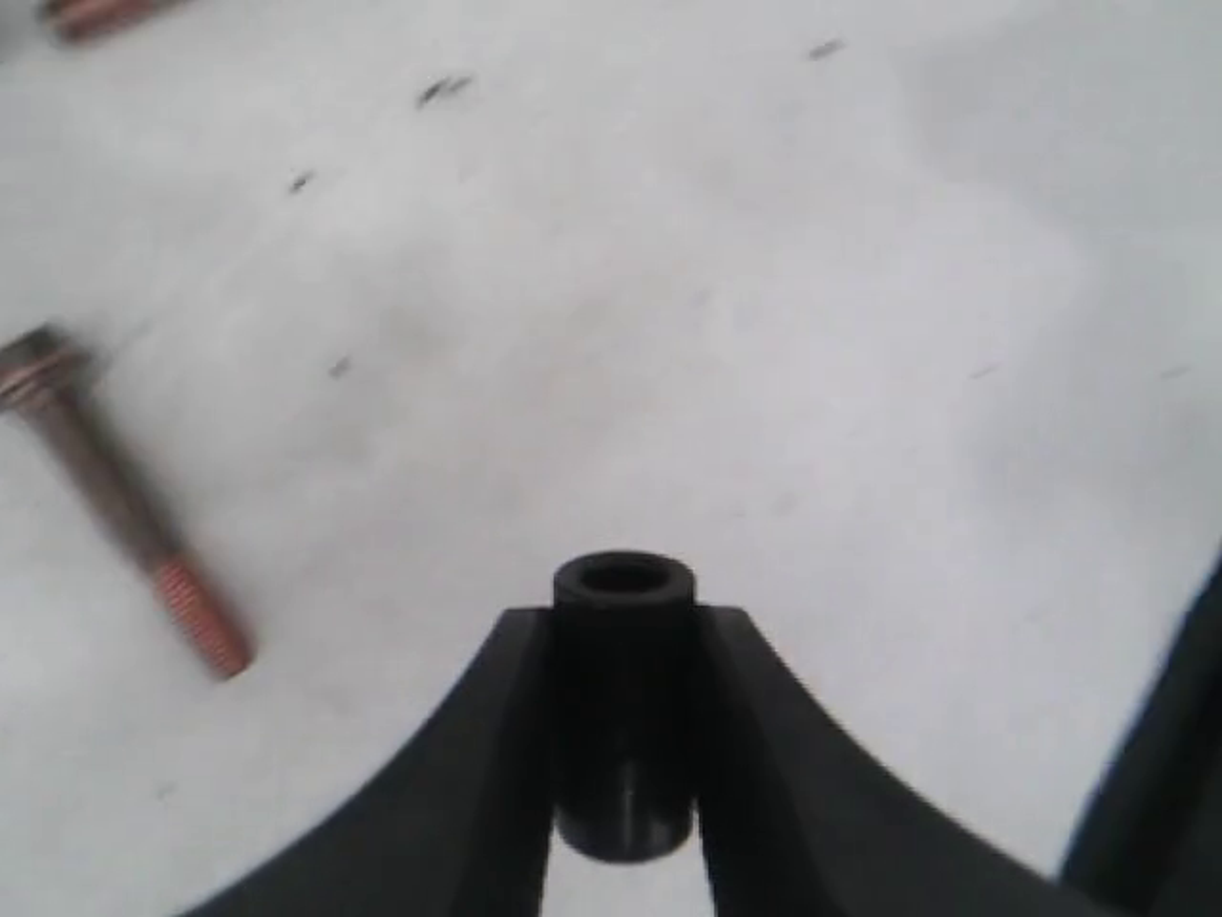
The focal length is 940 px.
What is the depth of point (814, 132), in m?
0.27
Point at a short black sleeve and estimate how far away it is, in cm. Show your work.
Position in the image: (623, 736)
Edge pixels: (623, 551), (623, 862)
Apparent span = 862 − 551 = 311 px
True span ≈ 3.4 cm
Distance from the camera = focal length × true span / apparent span = 940 × 3.4 / 311 = 10.3 cm
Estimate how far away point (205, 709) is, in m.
0.20
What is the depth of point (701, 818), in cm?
10.8
